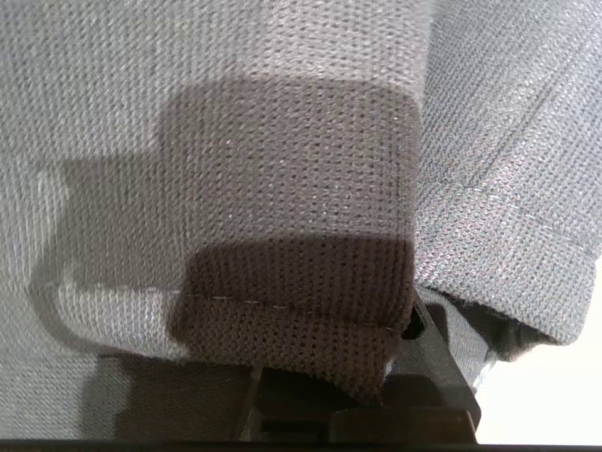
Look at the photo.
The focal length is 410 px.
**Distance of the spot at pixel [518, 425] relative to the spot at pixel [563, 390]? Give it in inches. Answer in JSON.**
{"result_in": 3.2}

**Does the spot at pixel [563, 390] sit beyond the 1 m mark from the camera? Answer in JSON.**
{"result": false}

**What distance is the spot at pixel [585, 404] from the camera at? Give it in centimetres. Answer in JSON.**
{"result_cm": 55.3}

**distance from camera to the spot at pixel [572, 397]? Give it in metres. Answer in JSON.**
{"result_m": 0.554}

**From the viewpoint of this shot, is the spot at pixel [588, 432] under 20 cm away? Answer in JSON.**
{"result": false}

